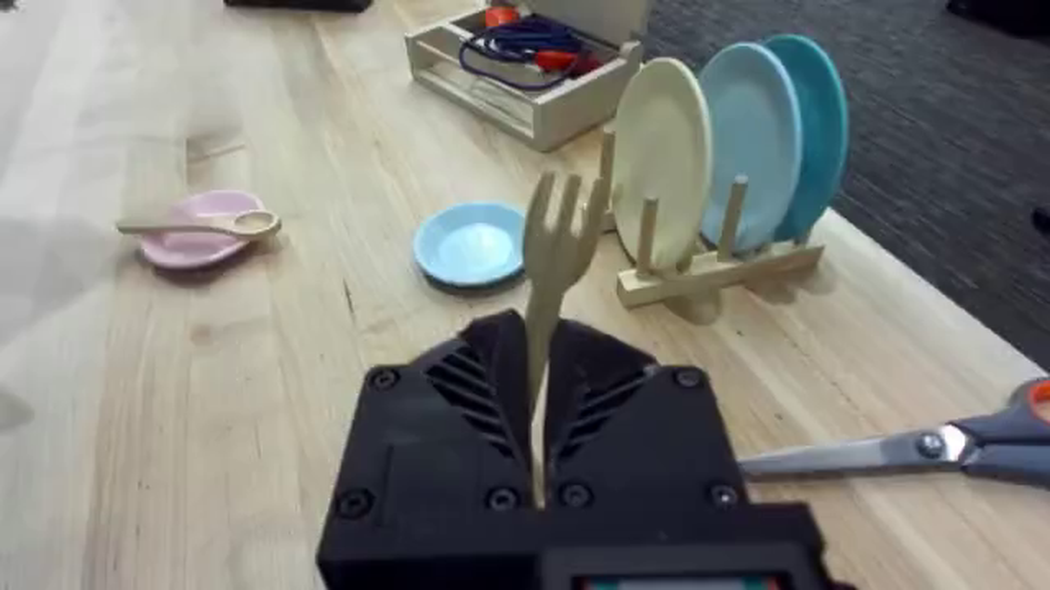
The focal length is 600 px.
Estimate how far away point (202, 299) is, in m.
0.37
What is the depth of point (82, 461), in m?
0.29
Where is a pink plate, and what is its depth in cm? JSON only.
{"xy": [181, 251], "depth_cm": 39.3}
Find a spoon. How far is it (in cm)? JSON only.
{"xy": [253, 223], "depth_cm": 39.5}
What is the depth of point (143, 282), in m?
0.38
